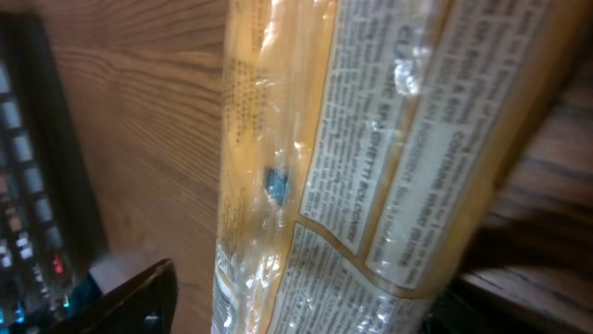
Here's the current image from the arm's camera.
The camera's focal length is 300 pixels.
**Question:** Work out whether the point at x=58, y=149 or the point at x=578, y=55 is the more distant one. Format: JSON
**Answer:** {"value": "point at x=58, y=149"}

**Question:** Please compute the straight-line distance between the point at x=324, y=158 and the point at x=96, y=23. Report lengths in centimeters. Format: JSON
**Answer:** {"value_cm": 22.6}

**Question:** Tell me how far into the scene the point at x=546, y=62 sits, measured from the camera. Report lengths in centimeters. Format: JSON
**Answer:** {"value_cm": 6.1}

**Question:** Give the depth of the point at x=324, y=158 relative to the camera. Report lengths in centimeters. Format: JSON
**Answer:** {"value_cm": 8.8}

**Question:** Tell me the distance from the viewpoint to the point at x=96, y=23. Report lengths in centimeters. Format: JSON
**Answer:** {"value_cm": 21.9}

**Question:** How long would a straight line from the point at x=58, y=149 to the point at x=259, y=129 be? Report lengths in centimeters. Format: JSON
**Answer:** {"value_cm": 36.7}

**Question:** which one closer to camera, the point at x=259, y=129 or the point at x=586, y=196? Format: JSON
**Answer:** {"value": "point at x=586, y=196"}

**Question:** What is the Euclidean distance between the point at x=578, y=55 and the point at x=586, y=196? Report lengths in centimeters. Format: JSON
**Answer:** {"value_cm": 3.0}

